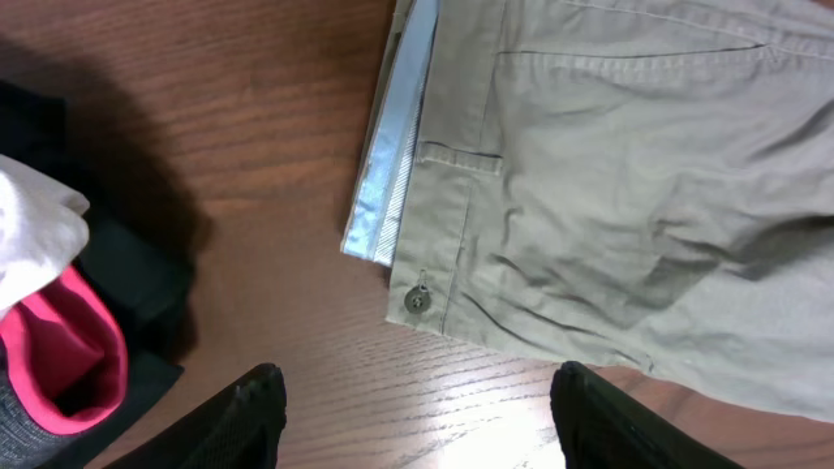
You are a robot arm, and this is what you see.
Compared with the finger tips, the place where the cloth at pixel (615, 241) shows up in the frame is higher.
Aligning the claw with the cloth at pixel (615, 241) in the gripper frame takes 126 mm right and 51 mm down.
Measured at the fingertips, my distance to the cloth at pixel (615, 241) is 218 mm.
